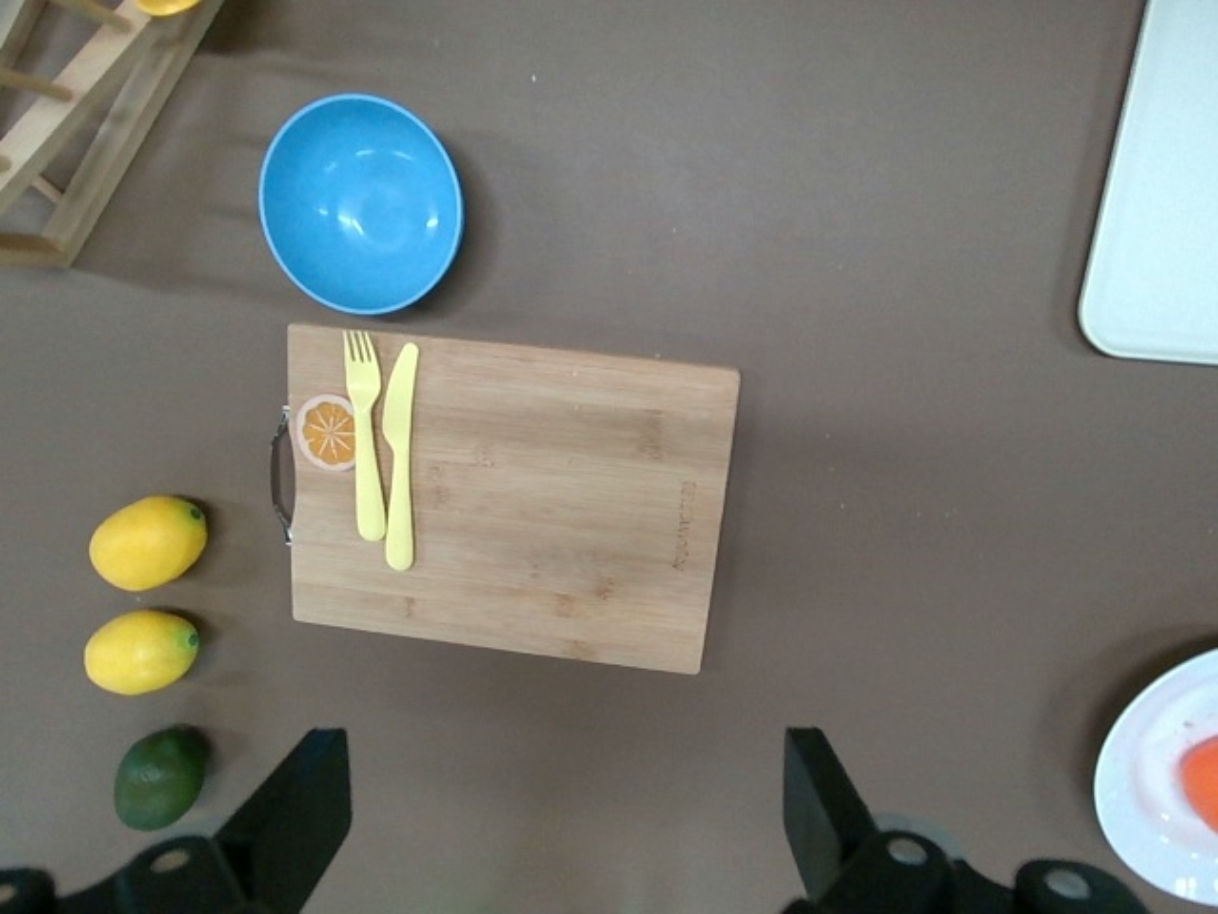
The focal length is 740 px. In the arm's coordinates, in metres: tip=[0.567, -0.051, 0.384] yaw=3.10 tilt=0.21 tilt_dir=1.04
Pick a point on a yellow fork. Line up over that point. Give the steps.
Yellow fork: pixel (364, 433)
Going straight down, the gripper lands at: (653, 409)
Gap right in the picture ≈ -0.211 m
Gap up in the picture ≈ -0.016 m
Picture right, in the arm's axes = (cos(yaw), sin(yaw)) = (cos(3.10), sin(3.10)) = (-0.999, 0.042)
Picture up, in the arm's axes = (-sin(yaw), cos(yaw)) = (-0.042, -0.999)
Move = gap right × picture right + gap up × picture up = -0.211 × (-0.999, 0.042) + (-0.016) × (-0.042, -0.999) = (0.211, 0.007) m
New position = tip + move = (0.567, -0.051) + (0.211, 0.007) = (0.778, -0.044) m
Distance to move = √(0.211² + 0.007²) = 0.211 m
Lined up before the move (within 0.02 m)? 0.211 ≥ 0.02, so no
